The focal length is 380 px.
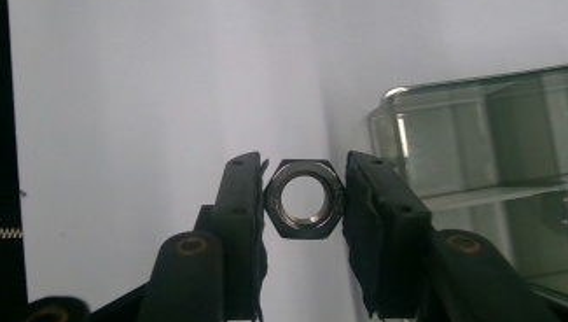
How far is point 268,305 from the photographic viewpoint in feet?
0.608

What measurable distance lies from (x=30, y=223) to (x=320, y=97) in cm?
15.4

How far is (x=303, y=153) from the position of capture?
0.191 meters

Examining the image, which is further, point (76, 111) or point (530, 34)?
point (530, 34)

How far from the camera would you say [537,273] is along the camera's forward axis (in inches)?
7.75

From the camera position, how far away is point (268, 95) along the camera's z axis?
0.191 meters

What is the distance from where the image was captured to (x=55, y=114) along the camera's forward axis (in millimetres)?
180

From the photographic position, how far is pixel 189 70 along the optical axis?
7.39 inches

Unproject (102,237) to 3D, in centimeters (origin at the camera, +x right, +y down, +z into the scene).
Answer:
(-8.8, 3.7, 17.9)

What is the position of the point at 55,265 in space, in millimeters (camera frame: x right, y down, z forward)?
(-110, 50, 177)

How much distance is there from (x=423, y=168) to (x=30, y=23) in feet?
0.688

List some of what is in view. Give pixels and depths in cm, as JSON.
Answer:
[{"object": "steel hex nut", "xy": [303, 196], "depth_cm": 19.1}]

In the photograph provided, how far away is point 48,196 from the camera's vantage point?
17.8 centimetres

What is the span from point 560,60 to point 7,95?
0.293m

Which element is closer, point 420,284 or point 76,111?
point 420,284

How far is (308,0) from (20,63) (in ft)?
0.483

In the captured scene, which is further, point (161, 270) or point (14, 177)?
point (14, 177)

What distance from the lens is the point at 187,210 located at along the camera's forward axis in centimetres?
18.4
